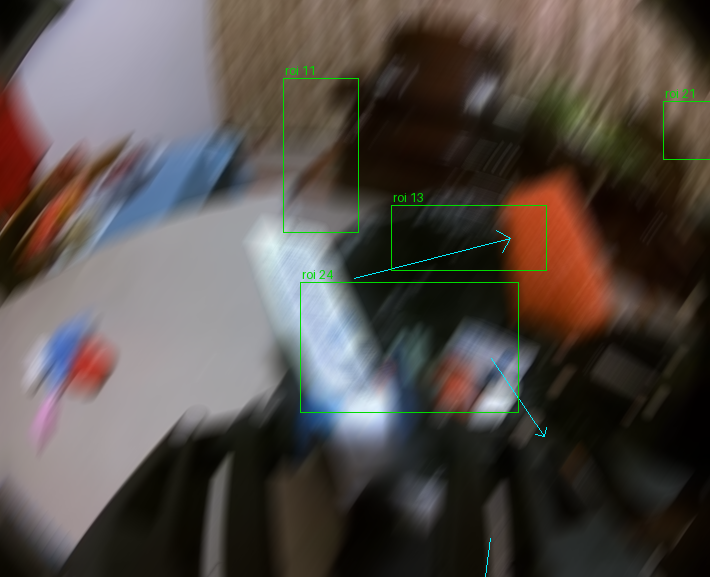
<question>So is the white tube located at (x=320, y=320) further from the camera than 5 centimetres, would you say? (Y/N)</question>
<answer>Y</answer>
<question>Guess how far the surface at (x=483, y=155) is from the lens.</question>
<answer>That's 93.3 centimetres.</answer>
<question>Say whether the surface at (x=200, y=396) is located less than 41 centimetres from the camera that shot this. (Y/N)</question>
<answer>Y</answer>
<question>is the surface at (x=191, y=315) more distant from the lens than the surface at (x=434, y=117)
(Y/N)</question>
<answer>N</answer>
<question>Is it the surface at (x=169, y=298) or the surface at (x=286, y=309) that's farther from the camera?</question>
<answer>It would be the surface at (x=169, y=298).</answer>
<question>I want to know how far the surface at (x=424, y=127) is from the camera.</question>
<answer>Estimated at 119.7 centimetres.</answer>
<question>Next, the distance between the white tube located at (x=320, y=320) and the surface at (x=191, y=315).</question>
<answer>It comes to 25.0 centimetres.</answer>
